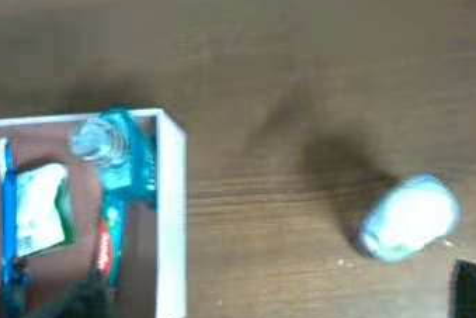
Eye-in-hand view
Query: Tap the small bottle seen at x=412, y=217 on its side nearest the teal-capped bottle seen at x=108, y=141. Does it scoot left or right as the camera sees it?
Result: right
Query: Suppose the teal-capped bottle seen at x=108, y=141 and the small bottle seen at x=412, y=217 trade spots. Would the teal-capped bottle seen at x=108, y=141 then be the one farther right in the image?
Result: yes
Query: Suppose the image is rotated 180 degrees. Which of the small bottle seen at x=412, y=217 or the teal-capped bottle seen at x=108, y=141 would end up nearer the top edge?
Result: the small bottle
